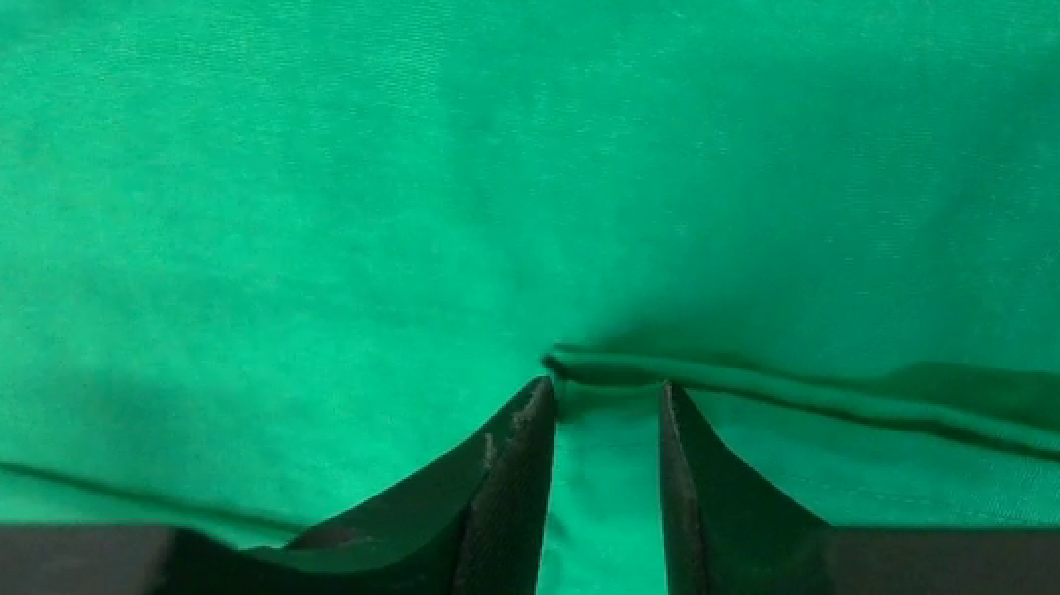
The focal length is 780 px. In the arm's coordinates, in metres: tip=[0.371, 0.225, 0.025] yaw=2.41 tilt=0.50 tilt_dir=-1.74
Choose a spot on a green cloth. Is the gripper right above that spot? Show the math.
Green cloth: at (846, 132)
Spot straight below the gripper: (617, 376)
Offset right in the image ≈ 0.038 m
Offset up in the image ≈ 0.052 m
Image right, in the arm's axes = (cos(yaw), sin(yaw)) = (cos(2.41), sin(2.41)) = (-0.744, 0.668)
Image up, in the arm's axes = (-sin(yaw), cos(yaw)) = (-0.668, -0.744)
Move = offset right × image right + offset up × image up = 0.038 × (-0.744, 0.668) + 0.052 × (-0.668, -0.744) = (-0.063, -0.013) m
New position = tip + move = (0.371, 0.225) + (-0.063, -0.013) = (0.308, 0.212) m
Distance to move = √((-0.063)² + (-0.013)²) = 0.064 m
Lined up (within 0.02 m)? 0.064 ≥ 0.02, so no
